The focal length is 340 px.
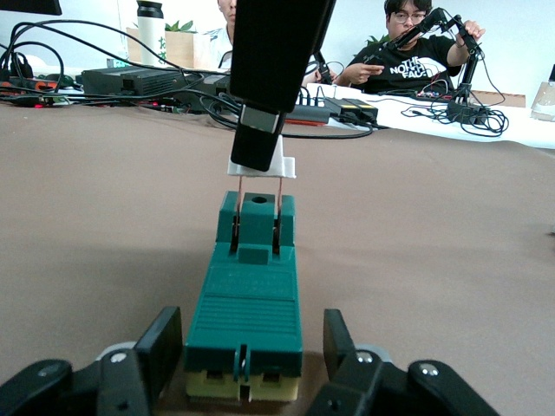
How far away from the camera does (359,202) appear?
31.5cm

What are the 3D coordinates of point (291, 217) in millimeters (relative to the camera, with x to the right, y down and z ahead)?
(6, 3, 178)

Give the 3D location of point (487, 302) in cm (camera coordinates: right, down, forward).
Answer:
(12.3, 5.4, 19.8)

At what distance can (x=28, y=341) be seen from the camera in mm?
149

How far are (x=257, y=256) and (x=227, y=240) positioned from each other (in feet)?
0.070

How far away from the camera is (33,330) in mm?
155

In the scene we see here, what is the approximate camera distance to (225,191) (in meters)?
0.314

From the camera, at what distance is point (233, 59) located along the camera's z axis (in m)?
0.137

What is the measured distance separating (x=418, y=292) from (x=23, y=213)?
11.16 inches

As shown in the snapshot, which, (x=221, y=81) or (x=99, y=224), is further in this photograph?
(x=221, y=81)

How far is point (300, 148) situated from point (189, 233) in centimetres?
25.8

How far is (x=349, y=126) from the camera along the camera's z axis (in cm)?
61.7

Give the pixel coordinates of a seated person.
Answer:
(416, 44)

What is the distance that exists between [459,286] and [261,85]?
0.562 feet

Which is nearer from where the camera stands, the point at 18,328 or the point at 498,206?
the point at 18,328

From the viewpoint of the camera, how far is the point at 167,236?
0.776ft

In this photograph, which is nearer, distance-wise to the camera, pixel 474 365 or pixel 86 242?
pixel 474 365

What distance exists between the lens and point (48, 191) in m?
0.286
